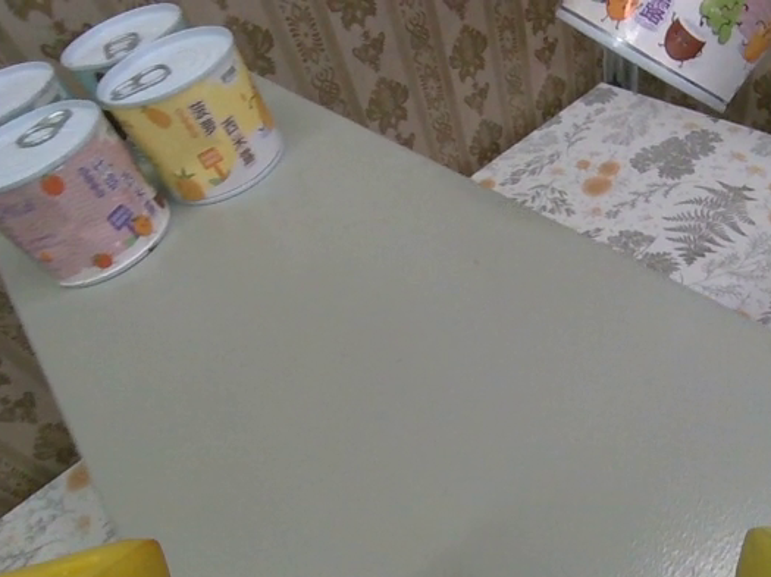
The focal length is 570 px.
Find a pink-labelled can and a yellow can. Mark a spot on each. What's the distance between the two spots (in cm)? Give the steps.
Pink-labelled can: pixel (52, 176), depth ≈ 25.6 cm
Yellow can: pixel (182, 96), depth ≈ 27.6 cm
Difference across the image ≈ 6.8 cm
Depth difference = 27.6 - 25.6 = 2.0 cm
Distance = √(difference across the image² + depth difference²) = √(6.8² + 2.0²) = 7.1 cm
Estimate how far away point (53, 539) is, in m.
0.634
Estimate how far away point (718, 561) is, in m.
0.151
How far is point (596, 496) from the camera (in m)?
0.169
